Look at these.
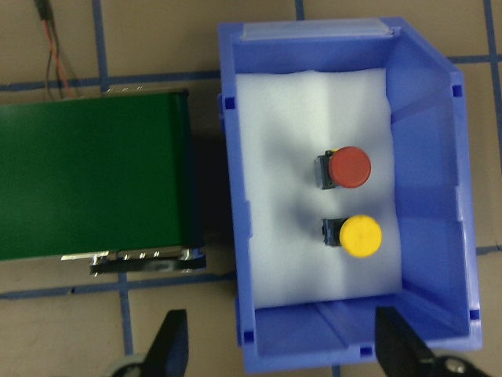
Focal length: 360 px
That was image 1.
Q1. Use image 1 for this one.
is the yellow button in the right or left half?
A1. right

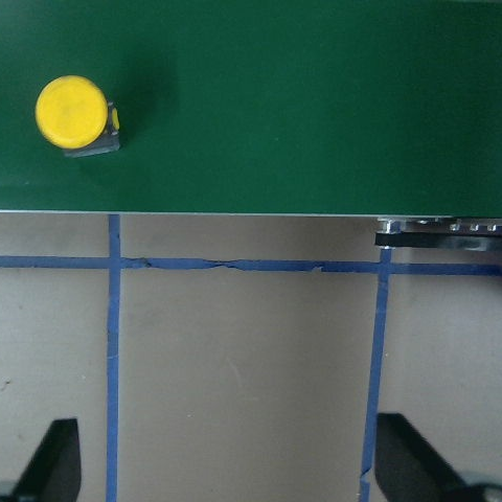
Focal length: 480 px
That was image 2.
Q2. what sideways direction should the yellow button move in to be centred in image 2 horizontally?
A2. right

